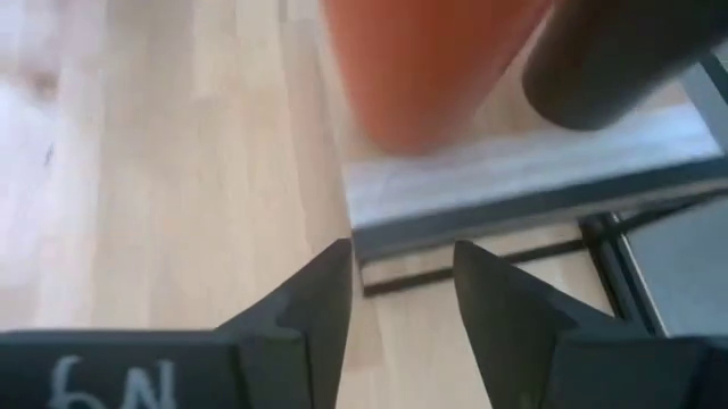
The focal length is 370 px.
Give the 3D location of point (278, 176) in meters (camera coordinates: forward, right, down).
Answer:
(0.341, -0.079, -0.026)

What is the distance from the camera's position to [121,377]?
35mm

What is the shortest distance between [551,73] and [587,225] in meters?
0.197

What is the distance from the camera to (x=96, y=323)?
0.297 meters

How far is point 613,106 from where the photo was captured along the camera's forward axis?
0.553ft

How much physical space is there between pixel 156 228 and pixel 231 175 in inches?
3.13

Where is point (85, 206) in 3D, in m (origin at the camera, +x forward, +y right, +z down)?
(0.331, -0.252, 0.002)

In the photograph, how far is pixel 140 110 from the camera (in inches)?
14.35

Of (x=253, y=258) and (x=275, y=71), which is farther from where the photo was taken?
(x=275, y=71)

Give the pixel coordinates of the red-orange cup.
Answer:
(427, 63)

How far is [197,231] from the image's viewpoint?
1.061 feet

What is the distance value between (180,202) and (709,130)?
376 millimetres

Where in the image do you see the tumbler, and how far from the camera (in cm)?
(620, 57), 14.3 cm

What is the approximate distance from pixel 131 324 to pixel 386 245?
264 mm

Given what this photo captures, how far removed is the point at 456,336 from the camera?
0.295 meters

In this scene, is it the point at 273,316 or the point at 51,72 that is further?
the point at 51,72

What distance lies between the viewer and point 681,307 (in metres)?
0.292

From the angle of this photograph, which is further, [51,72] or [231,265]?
[51,72]

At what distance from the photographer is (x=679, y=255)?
0.307 metres
